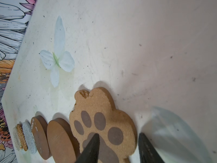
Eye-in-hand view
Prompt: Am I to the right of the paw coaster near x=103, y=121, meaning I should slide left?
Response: yes

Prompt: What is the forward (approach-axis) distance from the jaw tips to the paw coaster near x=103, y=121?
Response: about 0.021 m

